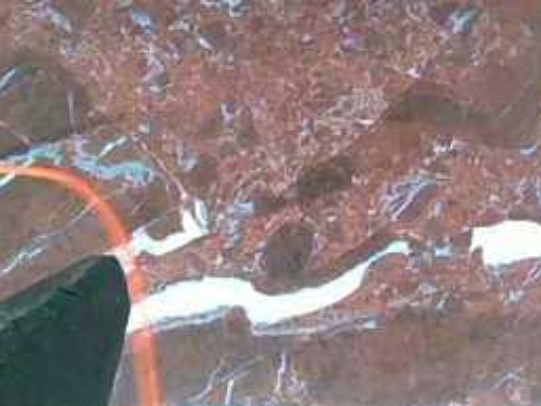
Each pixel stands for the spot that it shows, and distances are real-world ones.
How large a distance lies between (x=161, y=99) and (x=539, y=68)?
10.1 centimetres

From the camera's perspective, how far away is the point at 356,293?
0.731 feet

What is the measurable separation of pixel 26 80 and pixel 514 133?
0.128m

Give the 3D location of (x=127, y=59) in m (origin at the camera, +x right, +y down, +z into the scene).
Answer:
(-0.036, -0.037, 0.216)

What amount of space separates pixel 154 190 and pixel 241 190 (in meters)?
0.022

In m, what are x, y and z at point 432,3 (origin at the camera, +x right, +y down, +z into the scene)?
(0.043, -0.053, 0.213)

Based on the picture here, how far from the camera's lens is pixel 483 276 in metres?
0.222

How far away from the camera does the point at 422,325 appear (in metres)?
0.224

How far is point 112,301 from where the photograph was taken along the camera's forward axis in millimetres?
149

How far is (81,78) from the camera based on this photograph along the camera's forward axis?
21.7 centimetres

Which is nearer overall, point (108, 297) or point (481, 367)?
point (108, 297)

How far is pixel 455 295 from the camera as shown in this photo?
22.2 cm

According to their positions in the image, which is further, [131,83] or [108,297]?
[131,83]

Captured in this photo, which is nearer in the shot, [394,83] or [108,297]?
[108,297]

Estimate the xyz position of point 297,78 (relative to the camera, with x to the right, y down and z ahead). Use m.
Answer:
(0.007, -0.033, 0.216)

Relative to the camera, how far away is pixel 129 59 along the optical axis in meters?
0.216

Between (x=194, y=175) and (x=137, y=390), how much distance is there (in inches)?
2.34

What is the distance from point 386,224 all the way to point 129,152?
70 millimetres

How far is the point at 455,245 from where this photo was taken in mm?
221

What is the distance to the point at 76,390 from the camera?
0.131 m
